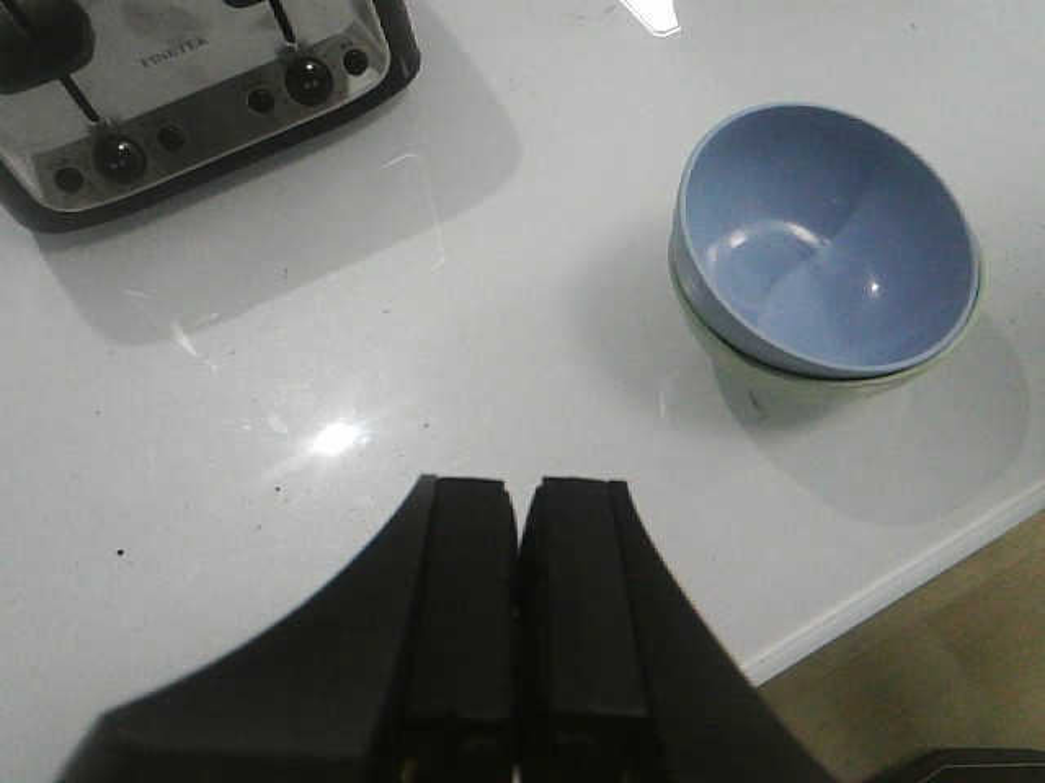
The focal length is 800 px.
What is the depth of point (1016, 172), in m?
0.442
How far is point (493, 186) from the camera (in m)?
0.480
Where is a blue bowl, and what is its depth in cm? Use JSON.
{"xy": [825, 256], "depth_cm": 40.0}
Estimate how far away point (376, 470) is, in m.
0.392
